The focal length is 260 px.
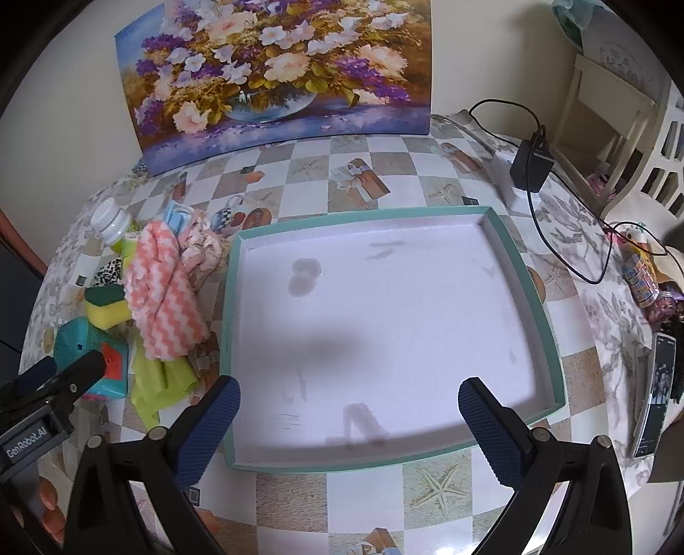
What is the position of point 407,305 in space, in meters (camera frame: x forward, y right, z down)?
(0.244, 0.057, 0.005)

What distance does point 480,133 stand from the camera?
0.389m

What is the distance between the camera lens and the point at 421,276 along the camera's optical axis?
257 mm

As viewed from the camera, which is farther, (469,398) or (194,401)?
(194,401)

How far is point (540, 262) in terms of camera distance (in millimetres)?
262

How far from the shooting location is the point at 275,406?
209 millimetres

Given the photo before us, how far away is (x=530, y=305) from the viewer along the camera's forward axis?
21.9cm

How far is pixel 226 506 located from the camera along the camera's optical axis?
16.4cm

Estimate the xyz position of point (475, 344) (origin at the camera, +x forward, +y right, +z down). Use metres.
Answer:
(0.222, 0.120, 0.041)

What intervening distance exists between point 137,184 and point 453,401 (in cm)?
70.6

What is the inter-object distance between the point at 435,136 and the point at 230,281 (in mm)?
424

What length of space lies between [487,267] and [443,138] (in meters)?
0.291

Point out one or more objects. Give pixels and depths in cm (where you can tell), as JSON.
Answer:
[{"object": "pink cloth", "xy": [162, 299], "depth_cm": 20.9}, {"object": "phone", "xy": [654, 397]}]

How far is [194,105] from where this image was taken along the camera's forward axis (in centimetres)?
32.6

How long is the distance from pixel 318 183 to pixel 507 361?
0.316 m

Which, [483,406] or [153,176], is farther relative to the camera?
[153,176]

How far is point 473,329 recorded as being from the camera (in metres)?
0.228

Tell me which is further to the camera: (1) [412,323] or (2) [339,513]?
(1) [412,323]
